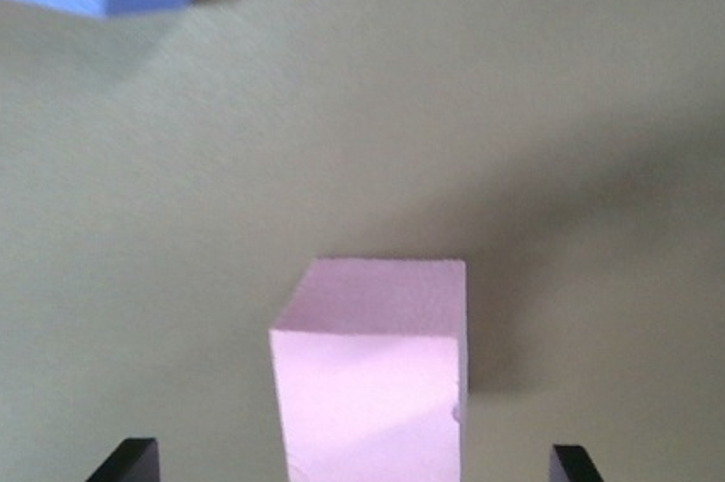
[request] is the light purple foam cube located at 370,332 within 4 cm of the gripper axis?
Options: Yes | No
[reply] Yes
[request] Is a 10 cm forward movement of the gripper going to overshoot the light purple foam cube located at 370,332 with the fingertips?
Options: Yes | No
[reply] Yes
